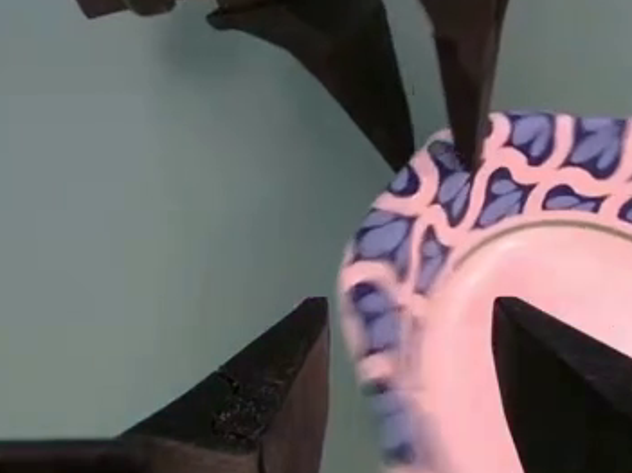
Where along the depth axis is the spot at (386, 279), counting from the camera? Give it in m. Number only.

0.177

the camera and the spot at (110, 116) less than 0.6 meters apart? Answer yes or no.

yes

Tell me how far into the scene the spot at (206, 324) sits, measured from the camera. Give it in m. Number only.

0.218

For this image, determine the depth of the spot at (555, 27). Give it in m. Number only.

0.235

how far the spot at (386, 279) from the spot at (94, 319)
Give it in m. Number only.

0.109

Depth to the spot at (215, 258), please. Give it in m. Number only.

0.220

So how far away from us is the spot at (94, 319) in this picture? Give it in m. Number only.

0.216

